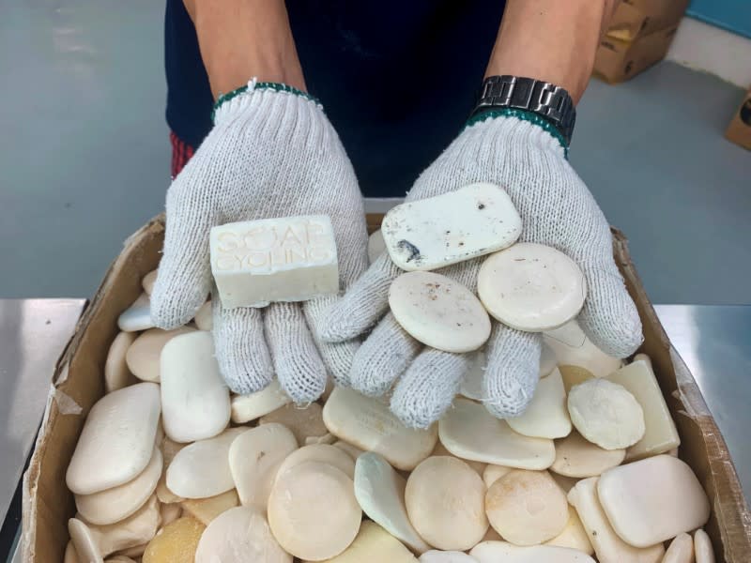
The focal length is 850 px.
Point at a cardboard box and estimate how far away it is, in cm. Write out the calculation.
Position in the image: (631, 54)
Opposite edges: (594, 69), (674, 35)
Span in pixels = √((674 − 594)² + (69 − 35)²) = 87 px
Real span ≈ 13.7 cm
Depth = focal length × real span / span in pixels = 850 × 13.7 / 87 = 133.9 cm
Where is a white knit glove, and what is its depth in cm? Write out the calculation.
Position in the image: (506, 346)
Opposite edges: (393, 411), (571, 169)
Span in pixels = √((571 − 393)² + (411 − 169)²) = 300 px
Real span ≈ 18.3 cm
Depth = focal length × real span / span in pixels = 850 × 18.3 / 300 = 51.9 cm
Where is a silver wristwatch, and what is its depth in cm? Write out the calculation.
Position in the image: (528, 100)
Opposite edges: (482, 87), (575, 114)
Span in pixels = √((575 − 482)² + (114 − 87)²) = 97 px
Real span ≈ 6.7 cm
Depth = focal length × real span / span in pixels = 850 × 6.7 / 97 = 58.7 cm
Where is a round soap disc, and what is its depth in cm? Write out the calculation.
Position in the image: (531, 287)
Opposite edges: (477, 280), (586, 295)
Span in pixels = √((586 − 477)² + (295 − 280)²) = 110 px
Real span ≈ 6.6 cm
Depth = focal length × real span / span in pixels = 850 × 6.6 / 110 = 51.0 cm
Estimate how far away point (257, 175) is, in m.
0.563
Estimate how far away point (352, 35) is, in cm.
69.2
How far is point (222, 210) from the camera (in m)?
0.549
